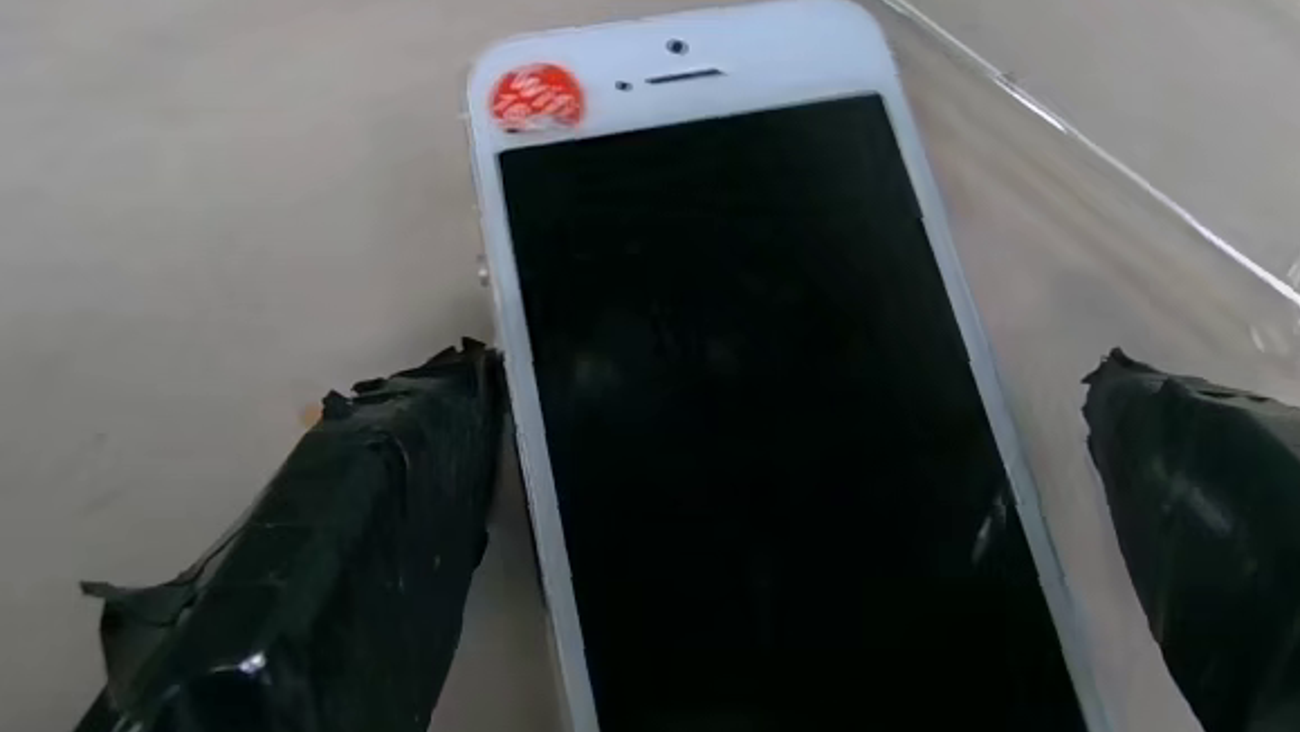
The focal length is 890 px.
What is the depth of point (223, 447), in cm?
10.0
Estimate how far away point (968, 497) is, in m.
0.095
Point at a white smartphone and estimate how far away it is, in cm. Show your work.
Position in the image: (775, 438)
Opposite edges: (531, 501), (1009, 418)
Apparent span = √((1009 - 531)² + (501 - 418)²) = 485 px
Actual span ≈ 5.3 cm
Distance from the camera = focal length × actual span / apparent span = 890 × 5.3 / 485 = 9.7 cm
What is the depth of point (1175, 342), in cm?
12.0
